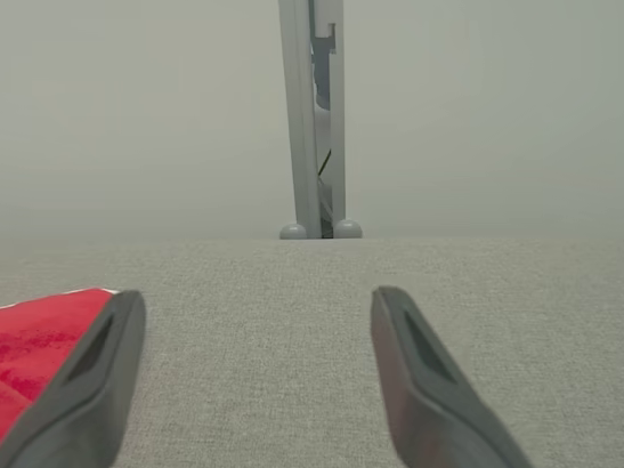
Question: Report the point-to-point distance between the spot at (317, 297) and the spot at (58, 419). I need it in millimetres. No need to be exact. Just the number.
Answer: 334

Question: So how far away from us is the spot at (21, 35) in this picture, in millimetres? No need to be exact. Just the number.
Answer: 684

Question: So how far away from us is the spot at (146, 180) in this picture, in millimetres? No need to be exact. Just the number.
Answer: 776

